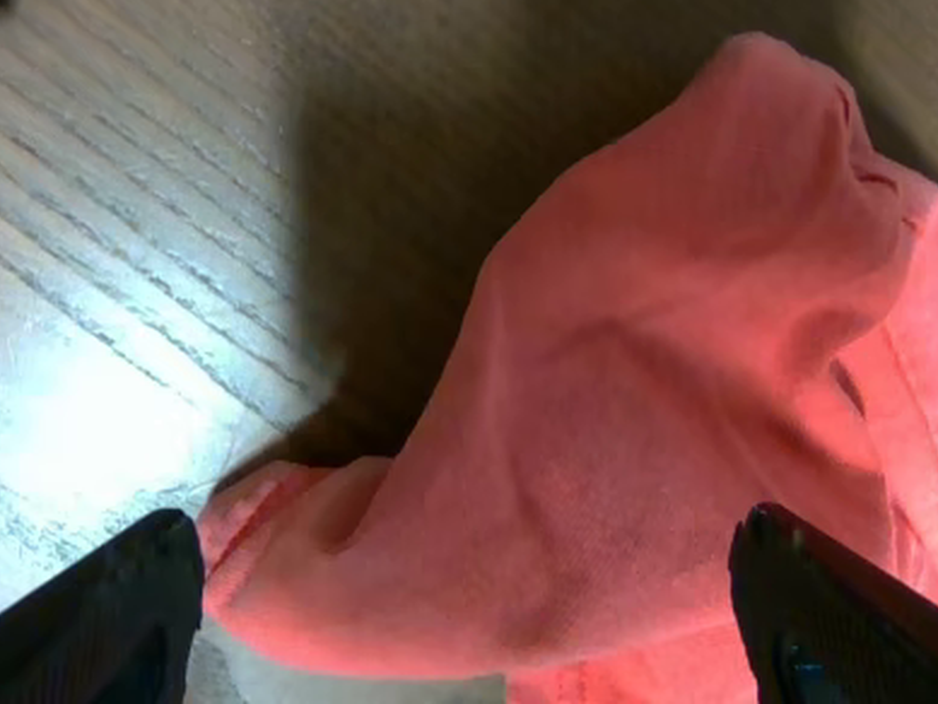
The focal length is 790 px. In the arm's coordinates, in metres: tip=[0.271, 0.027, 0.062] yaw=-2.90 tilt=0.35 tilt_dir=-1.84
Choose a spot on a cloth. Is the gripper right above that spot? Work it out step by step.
Cloth: pixel (760, 333)
Where the gripper would land: (403, 374)
Offset right in the picture ≈ 0.062 m
Offset up in the picture ≈ 0.016 m
Picture right, in the arm's axes = (cos(yaw), sin(yaw)) = (cos(-2.90), sin(-2.90)) = (-0.971, -0.239)
Picture up, in the arm's axes = (-sin(yaw), cos(yaw)) = (0.239, -0.971)
Move = offset right * picture right + offset up * picture up = 0.062 * (-0.971, -0.239) + 0.016 * (0.239, -0.971) = (-0.056, -0.030) m
Target = tip + move = (0.271, 0.027) + (-0.056, -0.030) = (0.215, -0.003) m
Length of the move = sqrt((-0.056)^2 + (-0.030)^2) = 0.064 m
Lined up (within 0.02 m)? 0.064 >= 0.02, so no
